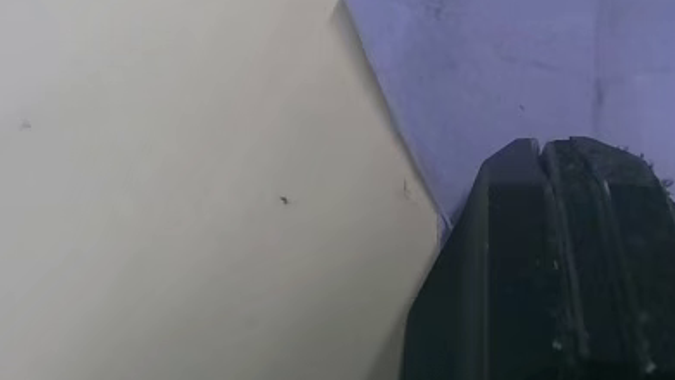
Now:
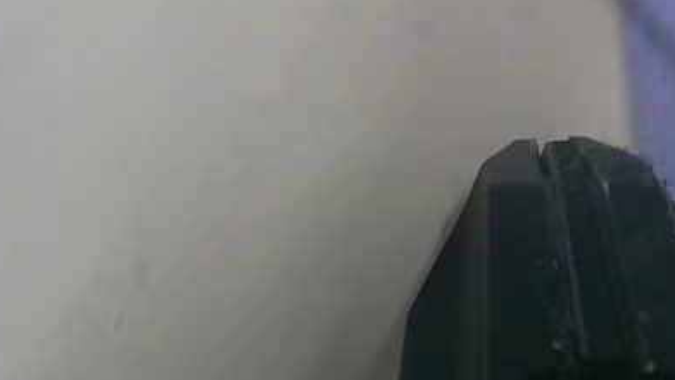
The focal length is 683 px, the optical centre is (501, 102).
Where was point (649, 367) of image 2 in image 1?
on the gripper
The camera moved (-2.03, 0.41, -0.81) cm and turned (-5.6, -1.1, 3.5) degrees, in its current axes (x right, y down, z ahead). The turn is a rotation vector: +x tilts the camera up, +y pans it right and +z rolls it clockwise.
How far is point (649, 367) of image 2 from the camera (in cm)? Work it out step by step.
Same point in image 1: it moves with the camera, so can't triangulate
Depth by eye ≈ 5.5 cm
